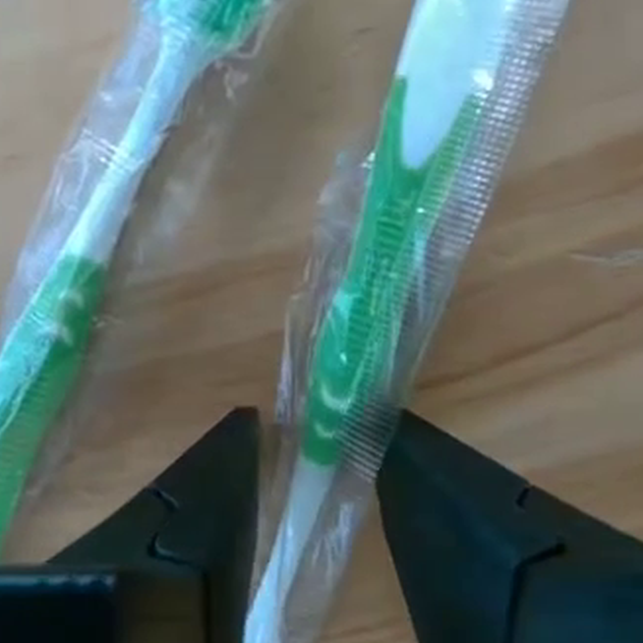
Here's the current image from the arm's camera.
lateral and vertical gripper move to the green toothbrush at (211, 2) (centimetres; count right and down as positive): -1.8, -6.6
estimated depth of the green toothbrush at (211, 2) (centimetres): 8.8
